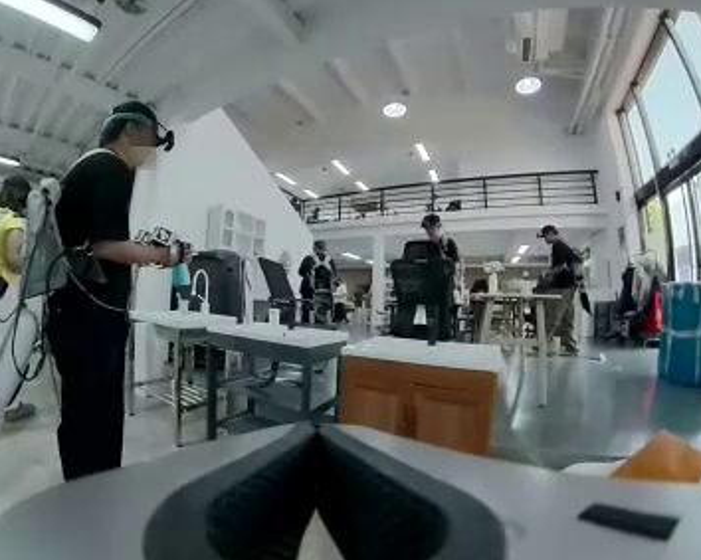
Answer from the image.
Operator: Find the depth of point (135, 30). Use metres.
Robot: Approximately 1.53 m.
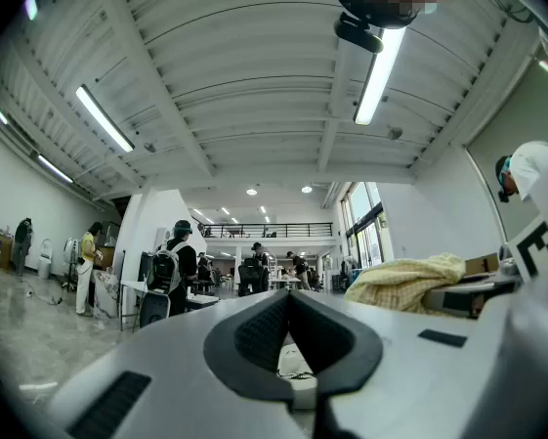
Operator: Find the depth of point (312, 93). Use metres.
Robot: Approximately 1.31 m.
